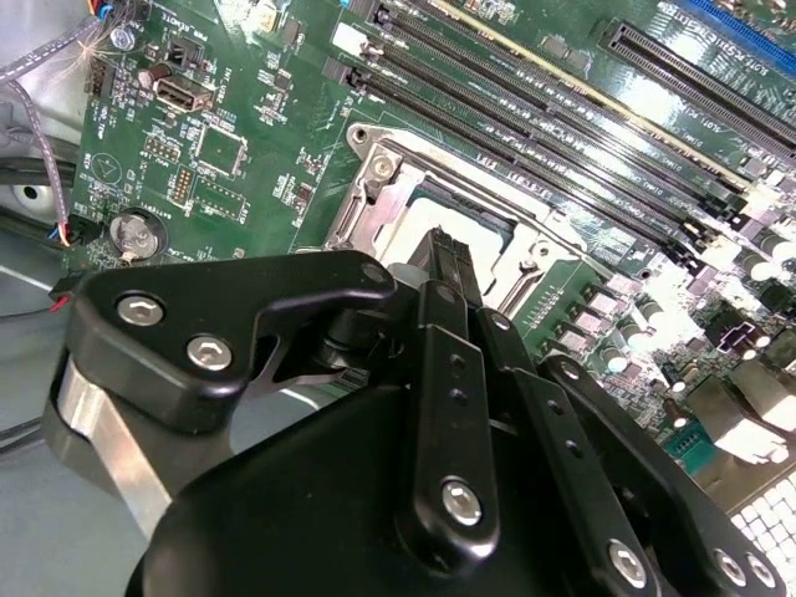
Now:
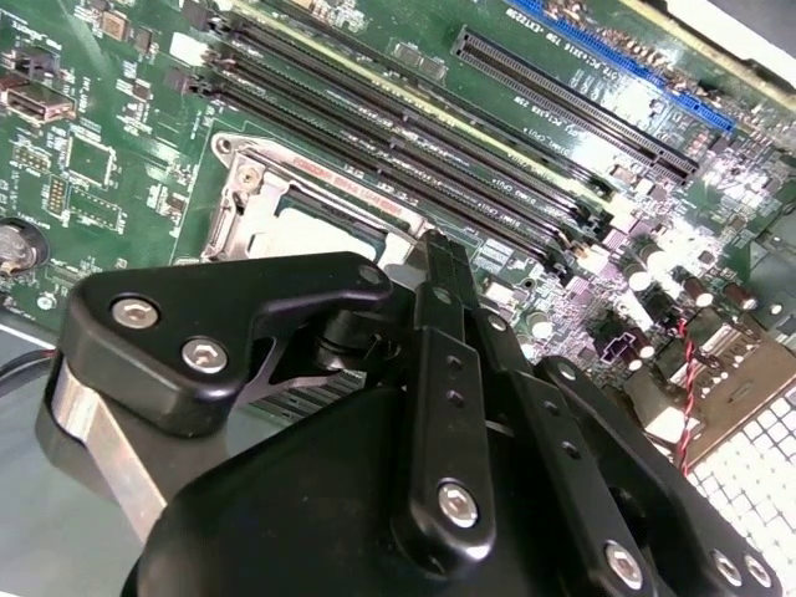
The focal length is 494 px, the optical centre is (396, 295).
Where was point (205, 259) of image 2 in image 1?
[328, 248]
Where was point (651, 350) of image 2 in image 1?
[766, 340]
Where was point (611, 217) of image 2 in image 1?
[742, 207]
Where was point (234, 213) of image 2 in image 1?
[364, 203]
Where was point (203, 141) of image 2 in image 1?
[338, 131]
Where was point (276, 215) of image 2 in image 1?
[408, 205]
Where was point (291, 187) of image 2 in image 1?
[426, 177]
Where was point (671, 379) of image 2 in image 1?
[785, 369]
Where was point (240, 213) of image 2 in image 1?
[370, 203]
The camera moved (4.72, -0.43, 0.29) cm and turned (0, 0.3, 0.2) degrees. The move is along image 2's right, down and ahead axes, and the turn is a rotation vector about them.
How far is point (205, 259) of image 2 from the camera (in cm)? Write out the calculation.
In image 1: (328, 248)
Lens distortion: small
Without the rotation = (328, 248) rotated by (0, -0.3, -0.2) degrees = (325, 248)
Shift in x = 325 - 205 = 120 px
Pixels from centre = 325 - 396 = -71 px
Depth = (focal length * move right - pixels from centre * move ahead) / shift = (494 * 4.72 - (-71) * 0.29) / 120 = (2331.68 - (-20.59)) / 120 = 2352.27 / 120 = 19.6 cm
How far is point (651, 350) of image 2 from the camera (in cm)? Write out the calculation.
In image 1: (766, 340)
Lens distortion: small
Without the rotation = (766, 340) rotated by (0, -0.3, -0.2) degrees = (762, 339)
Shift in x = 762 - 651 = 111 px
Pixels from centre = 762 - 396 = 366 px
Depth = (focal length * move right - pixels from centre * move ahead) / shift = (494 * 4.72 - 366 * 0.29) / 111 = (2331.68 - 106.14) / 111 = 2225.54 / 111 = 20.0 cm
